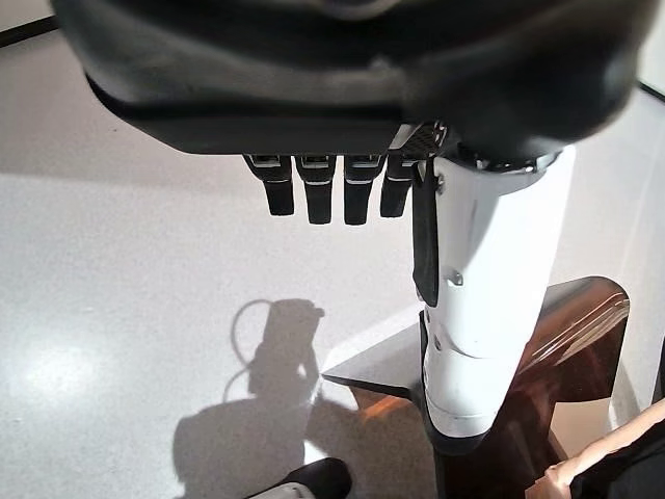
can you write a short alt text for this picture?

a white and black robot limb seen from above, with a shiny brown object beside it and shadows on a pale floor.

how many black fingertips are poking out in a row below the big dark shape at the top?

four of them

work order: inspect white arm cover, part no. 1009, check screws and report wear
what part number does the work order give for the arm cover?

the work order lists the arm cover as part no. 1009.

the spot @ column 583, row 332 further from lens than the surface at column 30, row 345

No

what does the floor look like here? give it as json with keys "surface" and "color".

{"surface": "smooth floor", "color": "light grey"}

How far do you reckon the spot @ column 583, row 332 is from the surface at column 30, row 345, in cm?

79.3 centimeters

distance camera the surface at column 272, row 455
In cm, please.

53.9 centimeters

